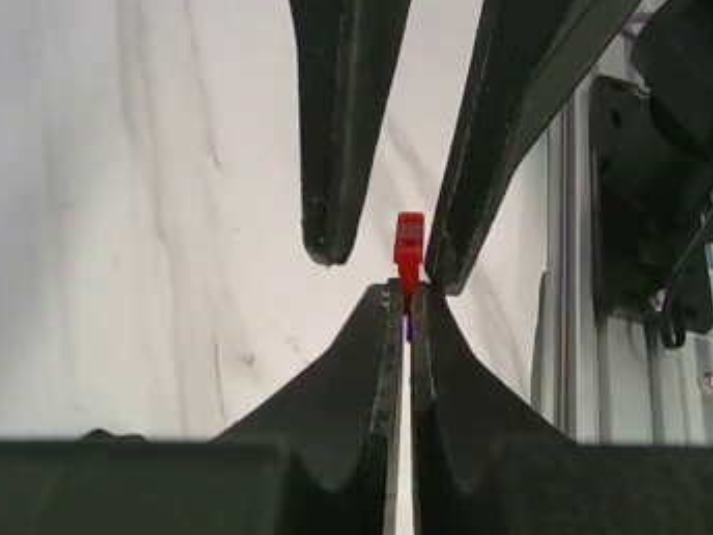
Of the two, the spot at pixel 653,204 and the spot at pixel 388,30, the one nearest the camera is the spot at pixel 388,30.
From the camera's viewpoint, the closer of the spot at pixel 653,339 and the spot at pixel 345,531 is the spot at pixel 345,531.
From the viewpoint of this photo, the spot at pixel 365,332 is 5 inches away.
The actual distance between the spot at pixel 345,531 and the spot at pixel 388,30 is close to 4 inches.
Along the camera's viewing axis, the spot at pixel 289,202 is 17 inches out.
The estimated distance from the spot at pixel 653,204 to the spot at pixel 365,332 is 16 inches.
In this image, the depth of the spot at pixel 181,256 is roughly 16 inches.
